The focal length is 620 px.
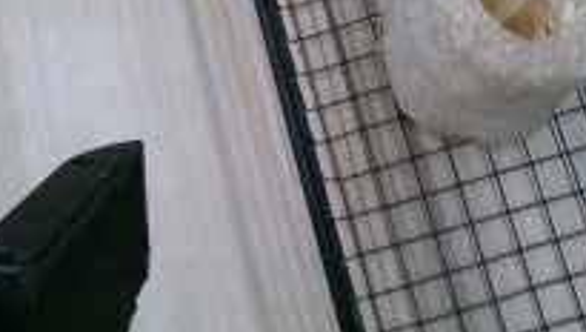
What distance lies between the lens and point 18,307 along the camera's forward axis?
0.065 meters

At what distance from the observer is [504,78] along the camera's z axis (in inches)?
5.47

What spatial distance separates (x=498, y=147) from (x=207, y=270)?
109 mm

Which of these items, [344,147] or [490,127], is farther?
[344,147]

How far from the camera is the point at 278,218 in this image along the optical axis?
0.217 meters

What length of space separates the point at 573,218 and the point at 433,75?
8.2 cm

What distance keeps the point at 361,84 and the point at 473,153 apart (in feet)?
0.149

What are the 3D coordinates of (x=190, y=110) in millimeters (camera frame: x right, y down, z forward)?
(-37, -20, 226)

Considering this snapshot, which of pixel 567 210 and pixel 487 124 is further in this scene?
pixel 567 210

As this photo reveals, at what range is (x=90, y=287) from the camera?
7.8cm

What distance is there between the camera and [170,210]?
222 mm

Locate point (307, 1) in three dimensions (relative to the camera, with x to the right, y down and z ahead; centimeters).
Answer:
(0.5, -6.0, 22.5)

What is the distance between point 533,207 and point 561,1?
9.0 cm

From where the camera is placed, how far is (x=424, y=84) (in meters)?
0.175

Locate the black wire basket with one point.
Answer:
[307,176]

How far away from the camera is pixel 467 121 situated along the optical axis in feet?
0.592

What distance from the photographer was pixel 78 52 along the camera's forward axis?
9.17 inches

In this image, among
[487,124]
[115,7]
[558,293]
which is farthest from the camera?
[115,7]
